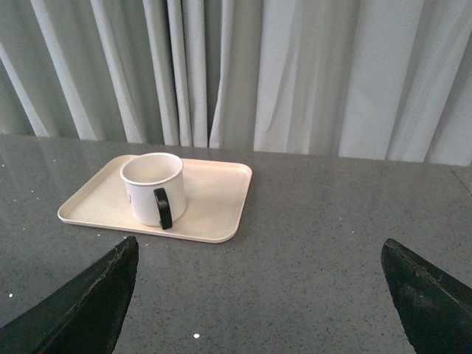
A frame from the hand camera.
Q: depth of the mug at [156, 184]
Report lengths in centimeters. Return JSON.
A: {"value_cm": 41.2}
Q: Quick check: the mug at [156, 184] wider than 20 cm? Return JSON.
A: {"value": false}
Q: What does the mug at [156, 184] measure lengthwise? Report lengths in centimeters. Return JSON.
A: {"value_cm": 12.0}
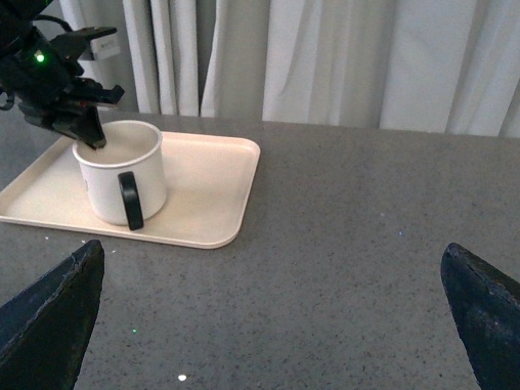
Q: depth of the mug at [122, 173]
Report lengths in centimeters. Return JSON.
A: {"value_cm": 41.2}
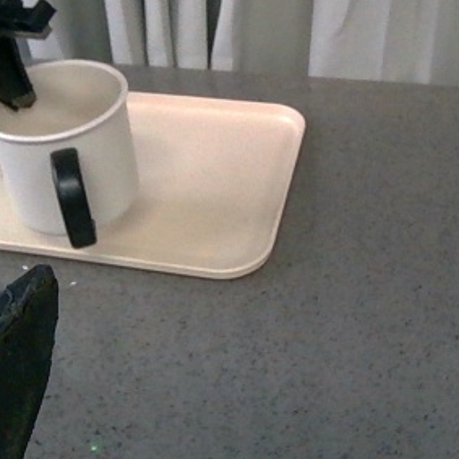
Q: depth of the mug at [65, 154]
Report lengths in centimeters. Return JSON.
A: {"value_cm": 40.1}
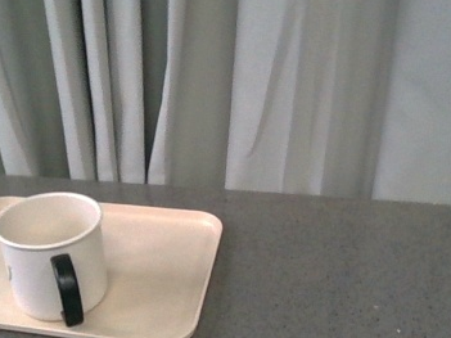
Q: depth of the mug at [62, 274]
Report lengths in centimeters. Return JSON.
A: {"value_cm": 40.7}
